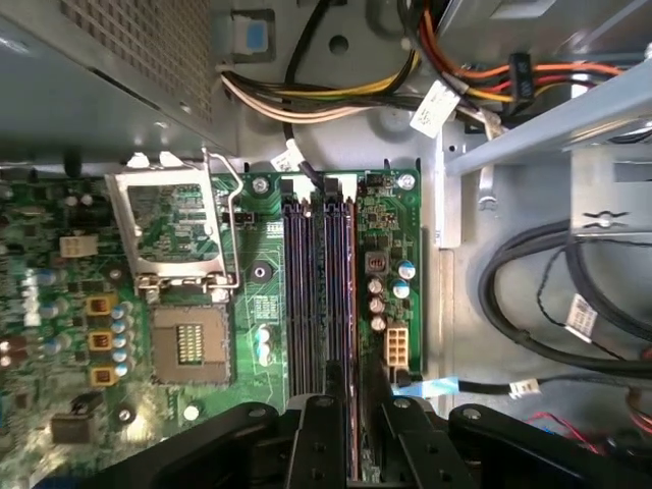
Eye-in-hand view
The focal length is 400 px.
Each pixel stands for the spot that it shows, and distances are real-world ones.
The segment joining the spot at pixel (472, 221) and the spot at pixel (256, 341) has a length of 12.9 centimetres.
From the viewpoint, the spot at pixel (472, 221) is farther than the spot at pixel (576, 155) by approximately 5.9 centimetres.
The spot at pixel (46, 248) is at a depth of 20.5 centimetres.
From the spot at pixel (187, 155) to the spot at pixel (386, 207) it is 9.6 centimetres.
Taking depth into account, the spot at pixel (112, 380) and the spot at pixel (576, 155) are 23.4 centimetres apart.
